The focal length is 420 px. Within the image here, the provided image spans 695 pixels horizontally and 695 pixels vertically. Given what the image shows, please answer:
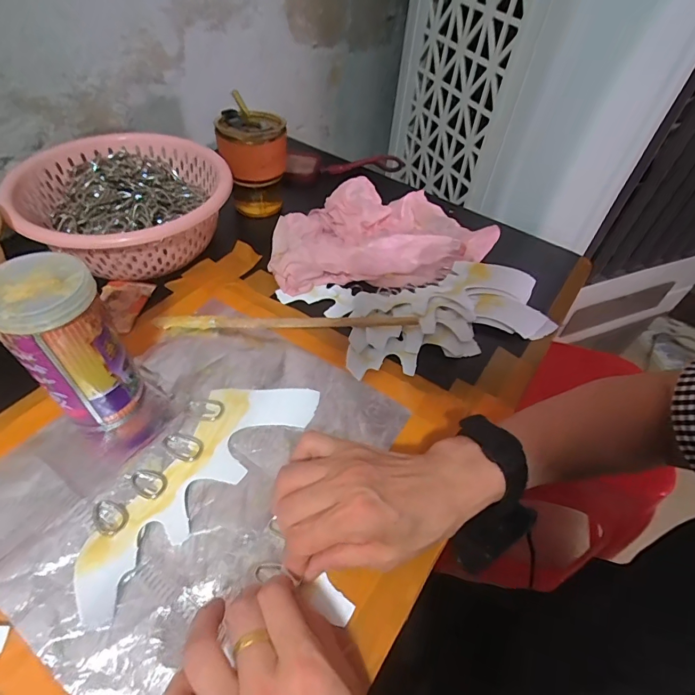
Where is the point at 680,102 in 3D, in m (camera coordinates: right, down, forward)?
(0.455, -0.335, 0.574)

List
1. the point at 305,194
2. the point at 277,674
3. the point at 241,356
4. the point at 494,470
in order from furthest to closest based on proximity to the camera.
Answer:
1. the point at 305,194
2. the point at 241,356
3. the point at 494,470
4. the point at 277,674

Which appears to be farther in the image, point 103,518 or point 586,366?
point 586,366

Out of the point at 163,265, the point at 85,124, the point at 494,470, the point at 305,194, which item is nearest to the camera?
the point at 494,470

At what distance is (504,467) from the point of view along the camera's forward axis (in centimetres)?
29.1

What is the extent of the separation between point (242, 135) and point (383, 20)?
444mm

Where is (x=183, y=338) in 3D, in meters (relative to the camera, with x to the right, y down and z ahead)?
(-0.163, -0.009, 0.419)

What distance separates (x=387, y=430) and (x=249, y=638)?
192 millimetres

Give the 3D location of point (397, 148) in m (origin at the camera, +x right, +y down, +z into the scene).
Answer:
(0.100, -0.395, 0.836)

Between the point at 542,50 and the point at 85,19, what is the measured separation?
1.603ft

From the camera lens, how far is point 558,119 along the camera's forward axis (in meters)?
0.550

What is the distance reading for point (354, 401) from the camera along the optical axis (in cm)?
38.7

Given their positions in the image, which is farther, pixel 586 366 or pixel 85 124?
pixel 586 366

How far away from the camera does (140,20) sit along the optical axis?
502mm

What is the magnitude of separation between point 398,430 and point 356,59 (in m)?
0.694

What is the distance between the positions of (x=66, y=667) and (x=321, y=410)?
233 millimetres

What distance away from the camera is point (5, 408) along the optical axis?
1.179ft

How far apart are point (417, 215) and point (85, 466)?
44.8 cm

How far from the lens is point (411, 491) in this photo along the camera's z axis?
10.60 inches

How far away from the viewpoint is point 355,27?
2.319 feet

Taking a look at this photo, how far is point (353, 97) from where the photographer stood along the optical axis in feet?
2.556

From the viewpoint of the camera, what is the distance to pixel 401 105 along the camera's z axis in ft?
2.566
